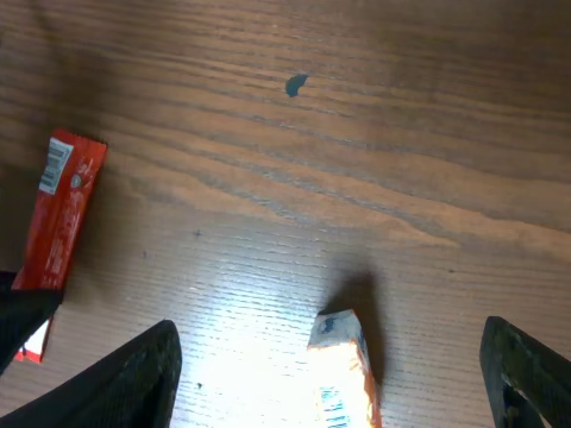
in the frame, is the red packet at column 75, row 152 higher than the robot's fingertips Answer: yes
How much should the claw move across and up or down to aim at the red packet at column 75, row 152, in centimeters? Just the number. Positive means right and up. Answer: -16.2, +0.3
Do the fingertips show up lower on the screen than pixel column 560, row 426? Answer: no
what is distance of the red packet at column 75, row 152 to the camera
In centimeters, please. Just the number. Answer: 24.7
